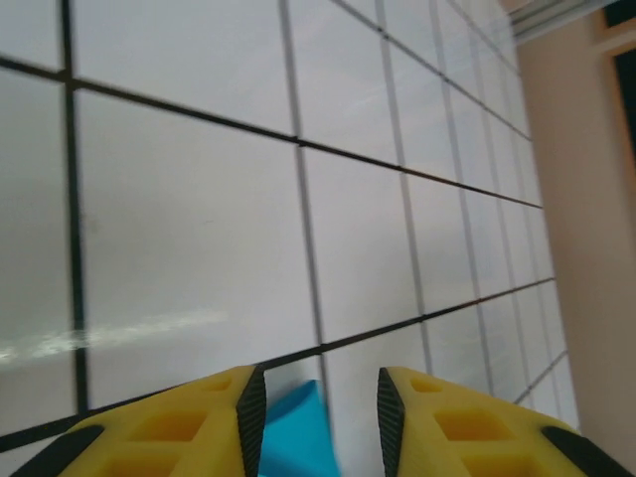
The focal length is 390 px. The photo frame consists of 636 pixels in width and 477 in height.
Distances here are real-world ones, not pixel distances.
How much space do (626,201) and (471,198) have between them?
1.136 ft

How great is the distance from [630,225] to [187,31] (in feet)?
2.051

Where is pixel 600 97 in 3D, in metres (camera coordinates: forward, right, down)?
(0.565, 0.413, -0.208)

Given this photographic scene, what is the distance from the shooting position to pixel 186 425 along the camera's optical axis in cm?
7.2

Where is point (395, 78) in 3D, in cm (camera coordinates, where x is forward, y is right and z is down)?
(28.0, 5.6, -11.7)

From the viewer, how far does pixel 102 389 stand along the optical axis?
0.114m

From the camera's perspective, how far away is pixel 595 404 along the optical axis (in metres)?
0.565

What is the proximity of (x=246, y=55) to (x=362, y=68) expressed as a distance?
99 mm

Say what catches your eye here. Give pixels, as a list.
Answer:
- paper (295, 433)

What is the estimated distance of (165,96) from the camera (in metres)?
0.143

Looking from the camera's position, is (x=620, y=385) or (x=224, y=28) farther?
(x=620, y=385)

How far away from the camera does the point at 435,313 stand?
271 millimetres

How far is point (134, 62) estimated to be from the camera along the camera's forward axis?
136 millimetres

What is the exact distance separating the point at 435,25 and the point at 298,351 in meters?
0.330

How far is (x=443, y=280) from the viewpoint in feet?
0.944

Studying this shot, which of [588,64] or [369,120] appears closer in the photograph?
[369,120]

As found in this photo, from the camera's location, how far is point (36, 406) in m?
0.101

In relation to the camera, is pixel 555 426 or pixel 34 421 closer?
pixel 555 426
